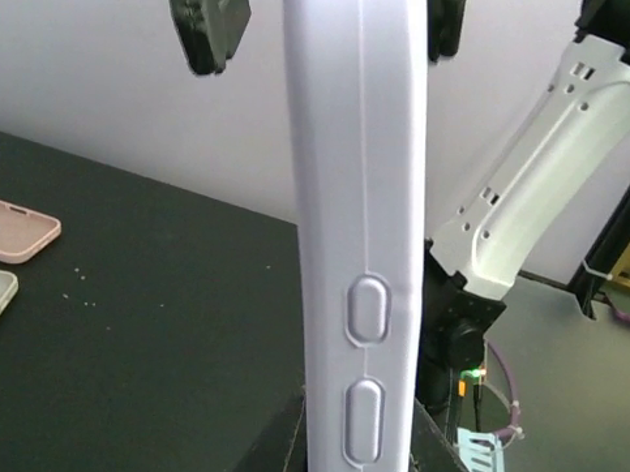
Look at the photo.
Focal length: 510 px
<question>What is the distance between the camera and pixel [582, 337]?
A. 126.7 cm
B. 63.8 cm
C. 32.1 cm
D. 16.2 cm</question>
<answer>B. 63.8 cm</answer>
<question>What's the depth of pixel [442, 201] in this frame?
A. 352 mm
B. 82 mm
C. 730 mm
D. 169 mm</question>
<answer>C. 730 mm</answer>
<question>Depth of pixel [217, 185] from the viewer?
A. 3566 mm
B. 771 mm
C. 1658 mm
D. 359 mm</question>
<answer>B. 771 mm</answer>
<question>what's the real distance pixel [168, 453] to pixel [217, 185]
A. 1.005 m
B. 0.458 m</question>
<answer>B. 0.458 m</answer>
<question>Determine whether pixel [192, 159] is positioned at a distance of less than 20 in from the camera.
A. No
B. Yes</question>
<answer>A. No</answer>
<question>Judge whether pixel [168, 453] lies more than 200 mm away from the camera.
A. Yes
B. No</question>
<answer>A. Yes</answer>
